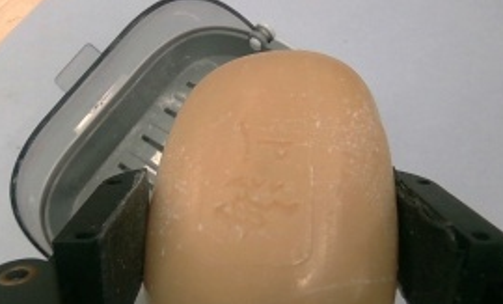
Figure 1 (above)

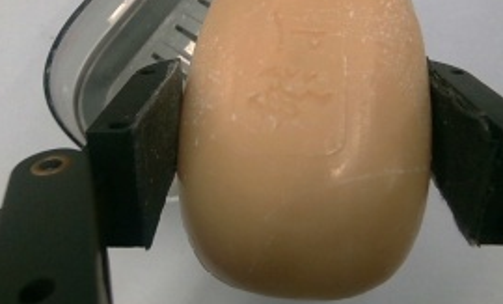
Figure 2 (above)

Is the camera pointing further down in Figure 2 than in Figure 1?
Yes
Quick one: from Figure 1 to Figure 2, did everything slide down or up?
Up
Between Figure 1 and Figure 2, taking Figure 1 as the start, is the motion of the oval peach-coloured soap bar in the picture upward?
Yes
